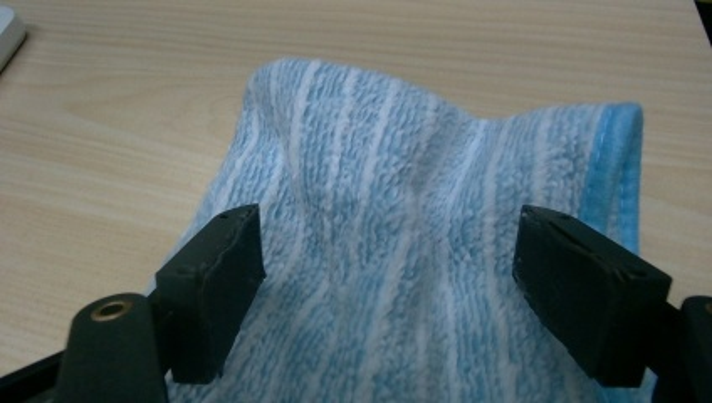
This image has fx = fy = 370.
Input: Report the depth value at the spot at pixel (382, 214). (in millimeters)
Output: Somewhere near 106 millimeters.
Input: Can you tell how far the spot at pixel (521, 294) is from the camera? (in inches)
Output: 3.5 inches.
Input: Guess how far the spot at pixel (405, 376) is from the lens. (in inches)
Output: About 3.7 inches from the camera.
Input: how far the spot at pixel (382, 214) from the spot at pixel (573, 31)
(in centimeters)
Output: Somewhere around 16.2 centimeters.
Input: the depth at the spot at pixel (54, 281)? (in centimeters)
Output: Around 13.5 centimeters.
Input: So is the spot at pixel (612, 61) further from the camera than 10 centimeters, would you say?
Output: yes
